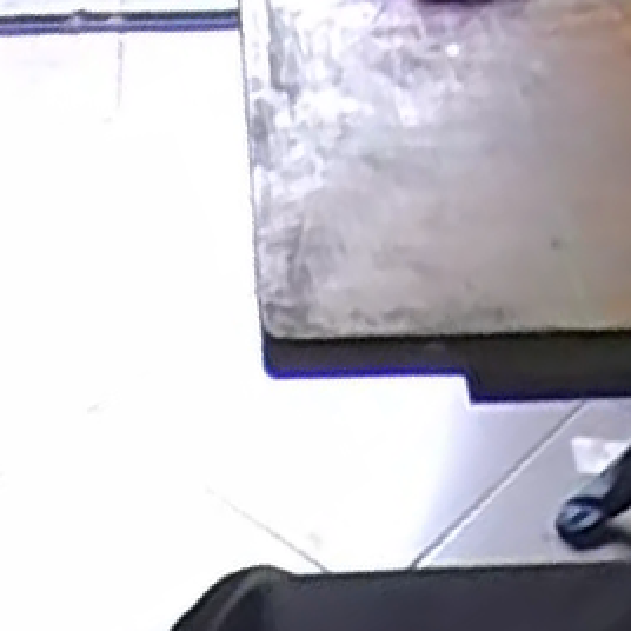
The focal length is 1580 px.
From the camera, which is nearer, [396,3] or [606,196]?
[606,196]

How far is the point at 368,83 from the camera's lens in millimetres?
560

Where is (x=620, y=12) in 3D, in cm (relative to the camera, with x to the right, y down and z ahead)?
(11.6, -11.5, 59.5)

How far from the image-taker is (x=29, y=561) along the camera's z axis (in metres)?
1.625

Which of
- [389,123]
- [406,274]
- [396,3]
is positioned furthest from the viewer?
[396,3]

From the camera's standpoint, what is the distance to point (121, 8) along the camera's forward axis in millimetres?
2232

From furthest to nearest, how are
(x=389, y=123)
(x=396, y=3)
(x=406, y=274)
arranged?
(x=396, y=3) → (x=389, y=123) → (x=406, y=274)

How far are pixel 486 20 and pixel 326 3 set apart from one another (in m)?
0.062

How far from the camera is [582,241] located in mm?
497

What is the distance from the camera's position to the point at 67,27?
2229 millimetres

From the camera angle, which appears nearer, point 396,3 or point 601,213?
point 601,213

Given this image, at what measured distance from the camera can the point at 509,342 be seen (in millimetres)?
473

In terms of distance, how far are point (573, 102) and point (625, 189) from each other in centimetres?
5.0

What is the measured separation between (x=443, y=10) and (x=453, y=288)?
0.163m

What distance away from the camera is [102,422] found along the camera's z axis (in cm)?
175.3

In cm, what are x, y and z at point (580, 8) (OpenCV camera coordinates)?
(10.2, -11.8, 60.0)

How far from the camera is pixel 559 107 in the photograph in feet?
1.809

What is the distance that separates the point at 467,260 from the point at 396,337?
3.7cm

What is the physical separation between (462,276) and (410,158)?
67 millimetres

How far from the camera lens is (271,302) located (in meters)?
0.472

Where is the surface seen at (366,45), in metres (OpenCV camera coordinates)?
(0.019, -0.100, 0.577)
